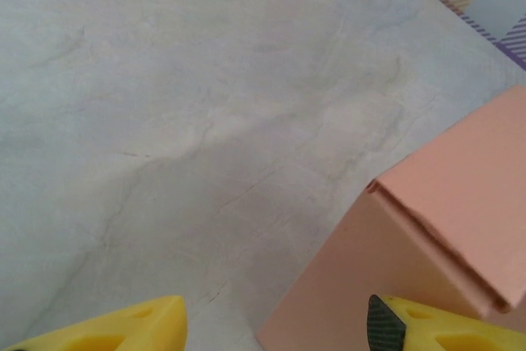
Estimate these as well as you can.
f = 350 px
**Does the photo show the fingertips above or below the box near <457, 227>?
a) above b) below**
b)

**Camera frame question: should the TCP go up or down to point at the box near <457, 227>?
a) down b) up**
b)

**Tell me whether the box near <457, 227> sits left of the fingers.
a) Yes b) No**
b)

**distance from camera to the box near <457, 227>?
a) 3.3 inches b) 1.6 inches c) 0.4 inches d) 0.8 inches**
a)

